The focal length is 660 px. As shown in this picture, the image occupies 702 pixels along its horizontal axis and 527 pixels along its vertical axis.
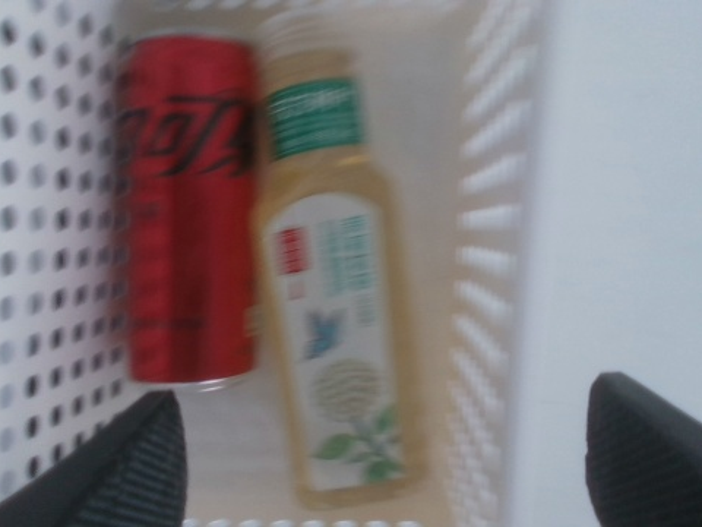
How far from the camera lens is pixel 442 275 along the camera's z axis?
29.4 cm

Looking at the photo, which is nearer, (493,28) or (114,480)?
(114,480)

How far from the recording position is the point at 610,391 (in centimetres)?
10.7

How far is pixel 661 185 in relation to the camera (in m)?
0.305

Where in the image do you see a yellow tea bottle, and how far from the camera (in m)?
(335, 306), 0.243 m

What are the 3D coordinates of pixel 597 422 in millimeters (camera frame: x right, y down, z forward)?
(42, 27, 113)

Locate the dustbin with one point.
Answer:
(489, 220)

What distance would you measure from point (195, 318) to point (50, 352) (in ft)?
0.161

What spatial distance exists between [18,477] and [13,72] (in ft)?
0.416

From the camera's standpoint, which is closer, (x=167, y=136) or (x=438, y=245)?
(x=167, y=136)

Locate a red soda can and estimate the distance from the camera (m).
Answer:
(187, 220), 0.246 m

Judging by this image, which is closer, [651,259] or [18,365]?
[18,365]

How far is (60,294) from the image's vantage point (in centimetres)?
23.8

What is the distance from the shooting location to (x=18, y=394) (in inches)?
8.46

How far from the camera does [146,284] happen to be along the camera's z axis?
249 mm

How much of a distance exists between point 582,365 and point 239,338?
0.162 metres

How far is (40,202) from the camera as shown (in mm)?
223

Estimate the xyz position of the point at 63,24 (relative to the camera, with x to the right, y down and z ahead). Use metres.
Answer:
(-0.099, -0.082, 0.232)

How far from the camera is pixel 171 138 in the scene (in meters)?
0.245

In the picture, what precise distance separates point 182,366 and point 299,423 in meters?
0.048
